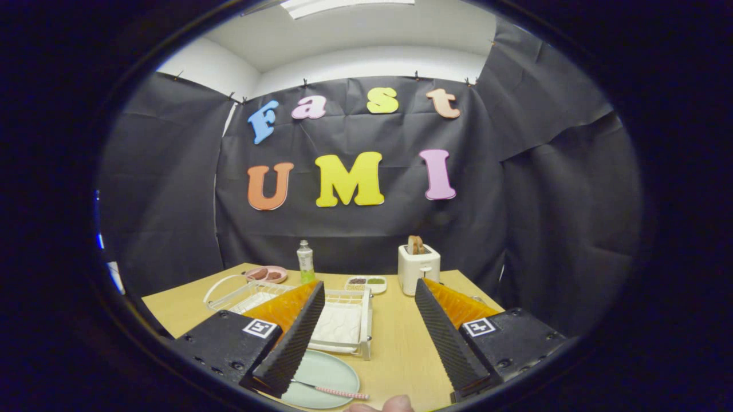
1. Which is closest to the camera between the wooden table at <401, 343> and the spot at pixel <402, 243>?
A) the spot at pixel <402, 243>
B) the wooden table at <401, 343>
B) the wooden table at <401, 343>
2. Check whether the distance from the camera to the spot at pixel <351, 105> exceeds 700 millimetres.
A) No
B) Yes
B) Yes
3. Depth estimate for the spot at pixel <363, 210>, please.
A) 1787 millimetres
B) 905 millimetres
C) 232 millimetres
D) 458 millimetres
B) 905 millimetres
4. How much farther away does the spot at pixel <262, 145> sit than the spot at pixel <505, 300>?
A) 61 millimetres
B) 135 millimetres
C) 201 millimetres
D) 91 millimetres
C) 201 millimetres
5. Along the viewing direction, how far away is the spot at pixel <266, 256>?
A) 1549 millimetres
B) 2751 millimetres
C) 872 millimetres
C) 872 millimetres
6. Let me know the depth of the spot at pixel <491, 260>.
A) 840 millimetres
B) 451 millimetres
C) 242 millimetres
A) 840 millimetres
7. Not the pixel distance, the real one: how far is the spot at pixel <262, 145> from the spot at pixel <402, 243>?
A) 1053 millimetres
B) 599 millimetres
A) 1053 millimetres
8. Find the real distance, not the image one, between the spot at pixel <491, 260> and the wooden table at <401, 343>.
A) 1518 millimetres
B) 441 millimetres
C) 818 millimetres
C) 818 millimetres
